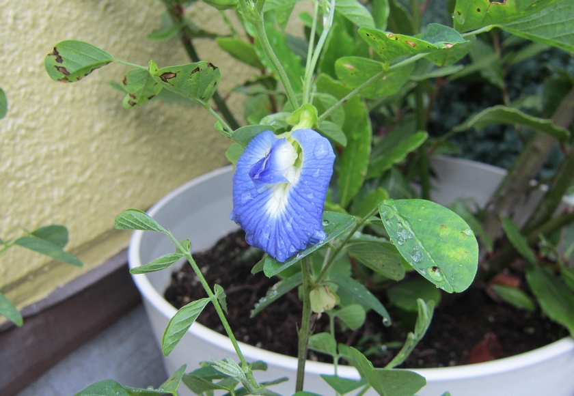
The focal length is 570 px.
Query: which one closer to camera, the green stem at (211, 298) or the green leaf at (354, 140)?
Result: The green stem.
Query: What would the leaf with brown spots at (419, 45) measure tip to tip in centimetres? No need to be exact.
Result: Around 4 cm.
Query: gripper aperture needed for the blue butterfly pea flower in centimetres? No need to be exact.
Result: Around 3 cm.
